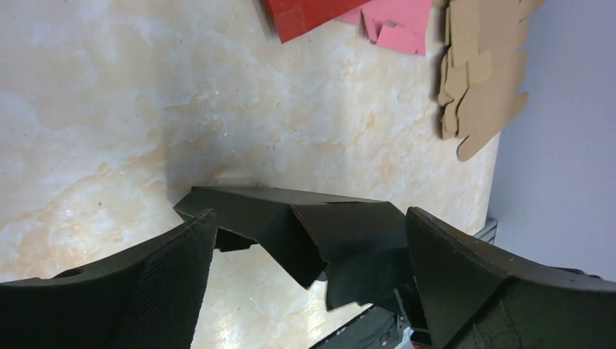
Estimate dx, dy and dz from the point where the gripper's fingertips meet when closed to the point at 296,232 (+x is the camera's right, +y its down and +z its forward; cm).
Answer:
(-0.8, 1.0, 1.3)

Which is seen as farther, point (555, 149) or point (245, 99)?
point (555, 149)

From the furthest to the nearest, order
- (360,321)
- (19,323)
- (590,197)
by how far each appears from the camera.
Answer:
(590,197)
(360,321)
(19,323)

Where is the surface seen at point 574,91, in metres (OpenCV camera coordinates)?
(0.501, -0.158, 0.594)

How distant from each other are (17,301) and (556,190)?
82.1 cm

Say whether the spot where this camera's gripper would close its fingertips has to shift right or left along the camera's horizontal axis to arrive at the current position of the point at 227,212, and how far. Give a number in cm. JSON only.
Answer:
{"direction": "left", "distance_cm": 5.2}

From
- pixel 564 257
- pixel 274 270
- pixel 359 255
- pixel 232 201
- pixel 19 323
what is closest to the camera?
pixel 19 323

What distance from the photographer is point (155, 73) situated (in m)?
0.215

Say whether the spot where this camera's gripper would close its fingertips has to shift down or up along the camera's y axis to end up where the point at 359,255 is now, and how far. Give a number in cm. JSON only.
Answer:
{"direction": "down", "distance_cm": 1.8}

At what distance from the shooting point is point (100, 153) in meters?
0.204

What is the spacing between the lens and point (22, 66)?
0.171m

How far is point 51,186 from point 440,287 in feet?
0.732

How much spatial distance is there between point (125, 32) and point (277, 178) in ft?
0.542

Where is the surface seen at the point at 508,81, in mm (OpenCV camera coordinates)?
(370, -176, 591)

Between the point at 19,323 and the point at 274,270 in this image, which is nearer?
the point at 19,323

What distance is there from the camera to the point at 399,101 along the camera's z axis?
402 millimetres

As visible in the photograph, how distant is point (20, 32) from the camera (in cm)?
16.8

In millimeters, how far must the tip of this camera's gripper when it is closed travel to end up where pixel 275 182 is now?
157

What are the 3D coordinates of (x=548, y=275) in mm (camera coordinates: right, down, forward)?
(57, 24, 75)

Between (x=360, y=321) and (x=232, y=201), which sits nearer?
(x=232, y=201)

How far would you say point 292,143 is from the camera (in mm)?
305

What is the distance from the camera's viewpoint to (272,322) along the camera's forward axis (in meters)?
0.342

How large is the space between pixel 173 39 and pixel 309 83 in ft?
0.419

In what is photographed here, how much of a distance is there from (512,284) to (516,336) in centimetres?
1.0

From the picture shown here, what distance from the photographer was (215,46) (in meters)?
0.237

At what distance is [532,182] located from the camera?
0.681 meters
